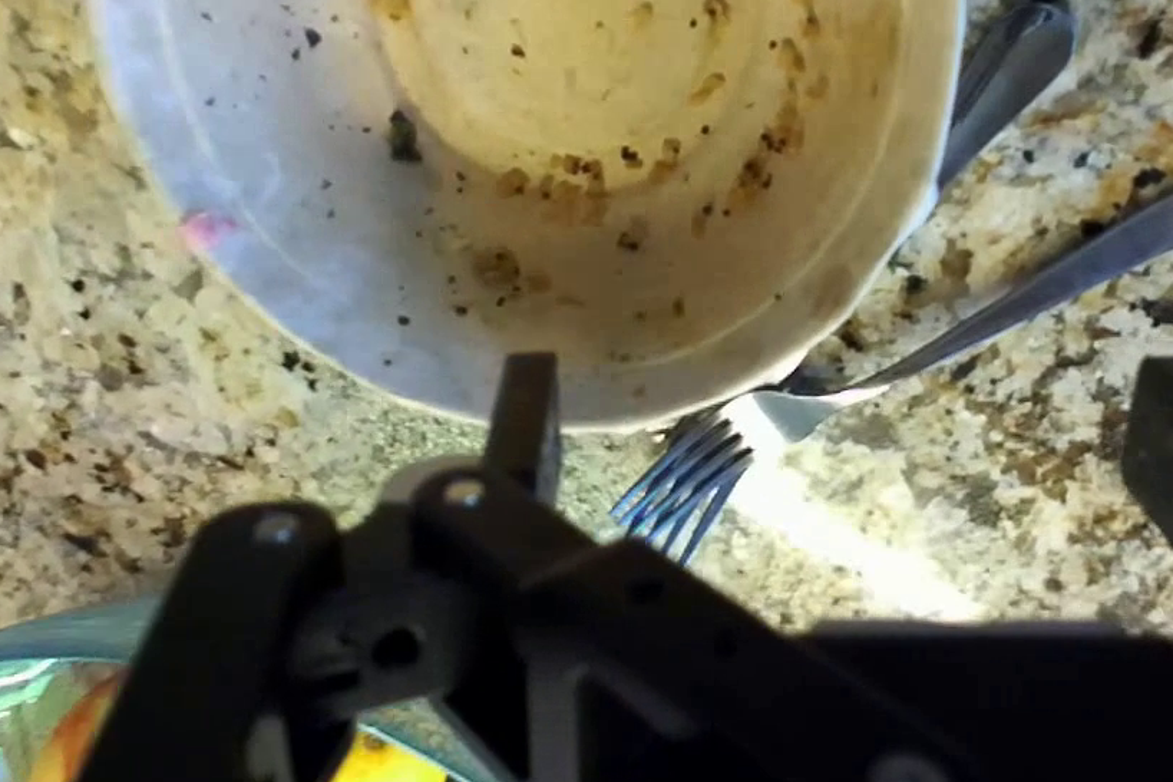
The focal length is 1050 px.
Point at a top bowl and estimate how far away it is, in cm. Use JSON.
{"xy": [534, 93], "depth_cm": 30.4}
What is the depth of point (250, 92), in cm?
28.1
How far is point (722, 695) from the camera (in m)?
0.079
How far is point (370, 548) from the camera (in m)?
0.113
